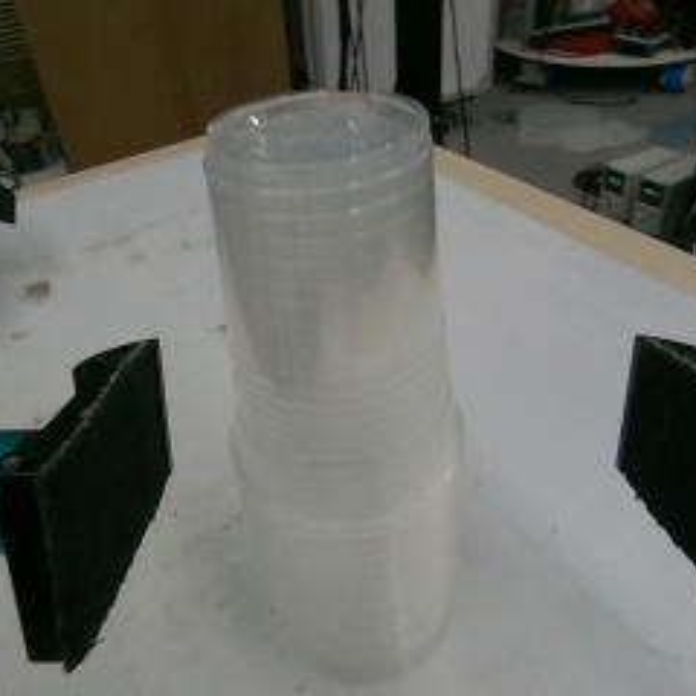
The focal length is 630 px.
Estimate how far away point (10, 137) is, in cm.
208.7
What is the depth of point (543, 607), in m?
0.234
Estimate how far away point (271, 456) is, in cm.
16.5
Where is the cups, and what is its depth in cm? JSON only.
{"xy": [337, 378], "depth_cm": 14.2}
